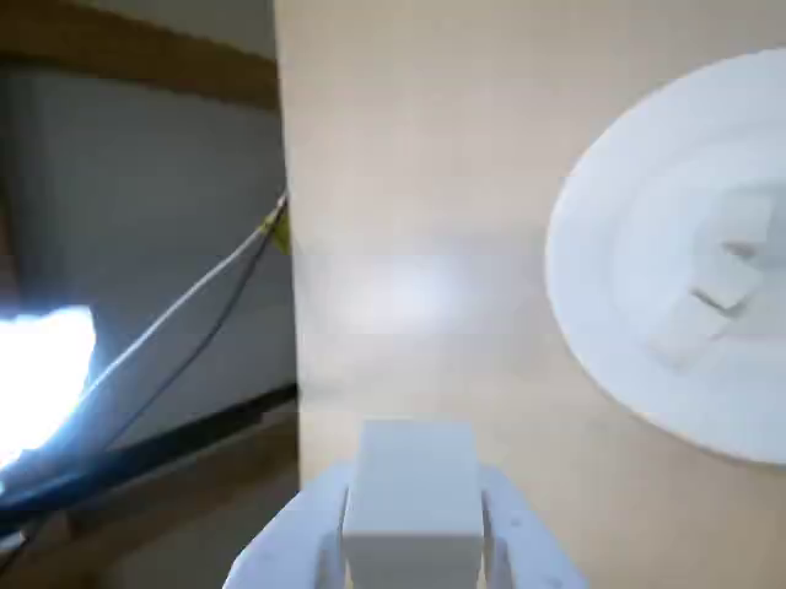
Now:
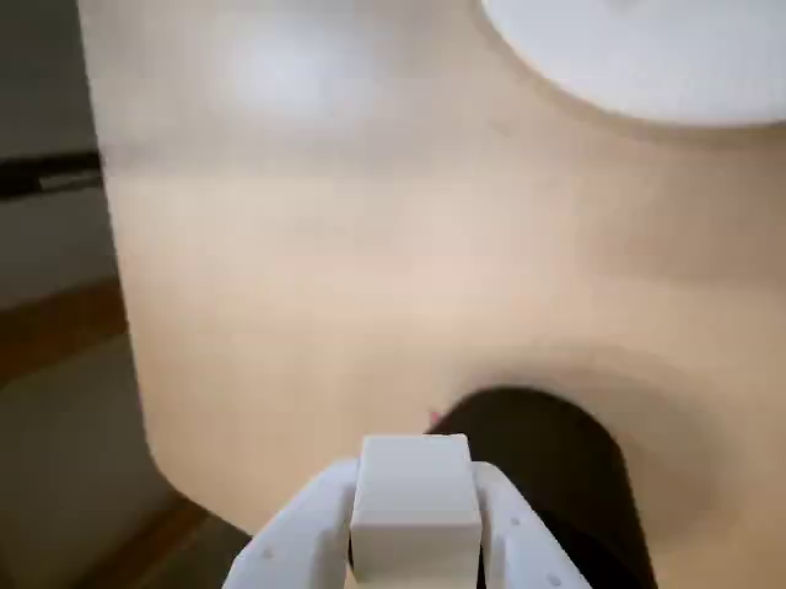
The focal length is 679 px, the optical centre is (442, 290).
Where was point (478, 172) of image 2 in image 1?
[605, 458]
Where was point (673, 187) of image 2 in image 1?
[747, 479]
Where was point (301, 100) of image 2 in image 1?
[468, 378]
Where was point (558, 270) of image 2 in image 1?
[657, 532]
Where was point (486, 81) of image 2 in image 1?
[618, 392]
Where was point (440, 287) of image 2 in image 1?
[567, 536]
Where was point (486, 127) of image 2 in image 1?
[615, 426]
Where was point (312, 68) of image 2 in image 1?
[478, 355]
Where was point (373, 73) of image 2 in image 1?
[530, 370]
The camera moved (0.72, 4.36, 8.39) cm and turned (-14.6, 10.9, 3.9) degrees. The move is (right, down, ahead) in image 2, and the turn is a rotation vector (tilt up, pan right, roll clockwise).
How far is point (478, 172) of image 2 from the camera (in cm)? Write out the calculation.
Match in image 1: (605, 458)
Lens distortion: too large to triangulate
Depth by eye ≈ 27.5 cm
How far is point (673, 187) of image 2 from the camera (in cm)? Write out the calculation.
Match in image 1: (747, 479)
Lens distortion: too large to triangulate
Depth by eye ≈ 23.4 cm
